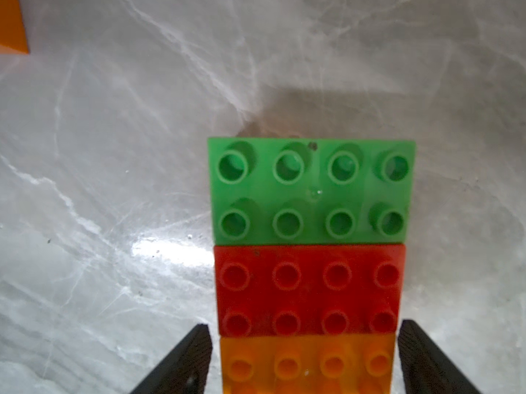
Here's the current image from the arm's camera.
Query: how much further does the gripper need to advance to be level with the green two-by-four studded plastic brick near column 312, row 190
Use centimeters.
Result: 0.6cm.
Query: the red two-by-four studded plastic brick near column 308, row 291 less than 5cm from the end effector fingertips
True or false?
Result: True.
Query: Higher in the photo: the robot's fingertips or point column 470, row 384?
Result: The robot's fingertips.
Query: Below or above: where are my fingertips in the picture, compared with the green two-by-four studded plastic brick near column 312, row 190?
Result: Below.
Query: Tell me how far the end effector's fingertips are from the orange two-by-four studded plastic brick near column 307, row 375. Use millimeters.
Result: 11mm.
